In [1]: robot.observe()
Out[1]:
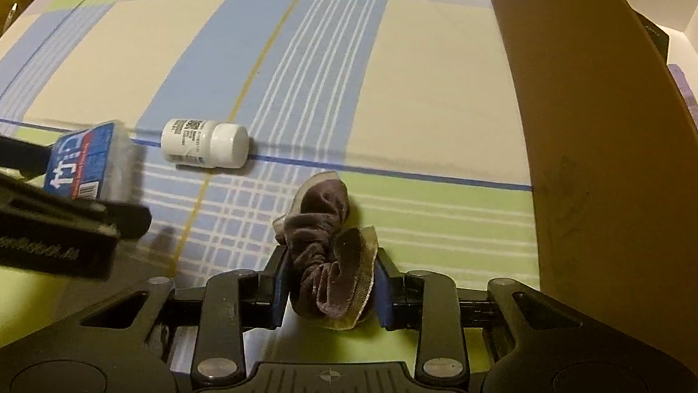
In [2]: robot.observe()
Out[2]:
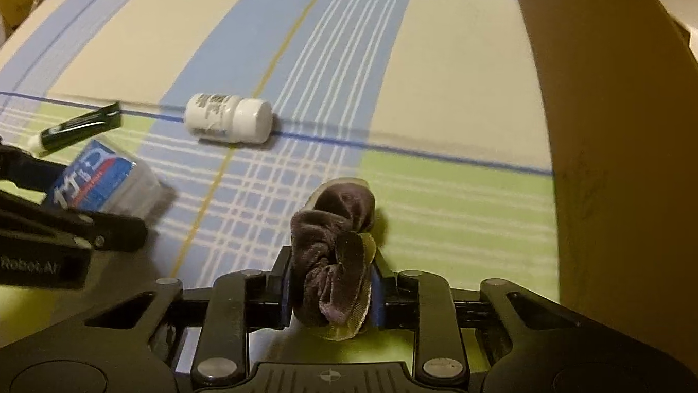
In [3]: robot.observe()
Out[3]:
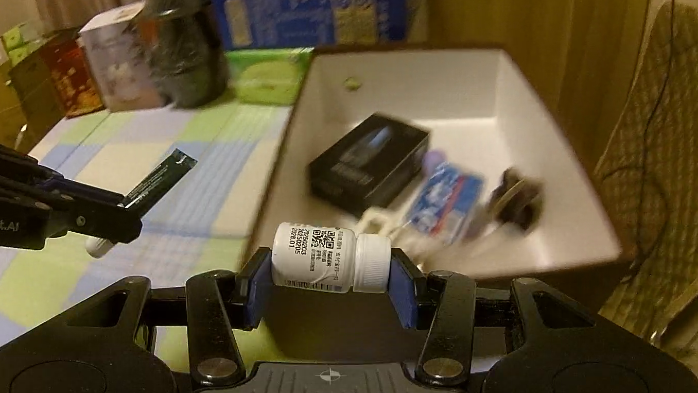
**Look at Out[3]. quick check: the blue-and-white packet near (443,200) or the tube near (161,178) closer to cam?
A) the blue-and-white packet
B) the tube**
B

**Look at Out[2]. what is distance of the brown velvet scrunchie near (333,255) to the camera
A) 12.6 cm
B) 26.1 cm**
A

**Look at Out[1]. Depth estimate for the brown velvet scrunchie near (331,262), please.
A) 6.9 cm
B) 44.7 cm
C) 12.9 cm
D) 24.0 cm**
C

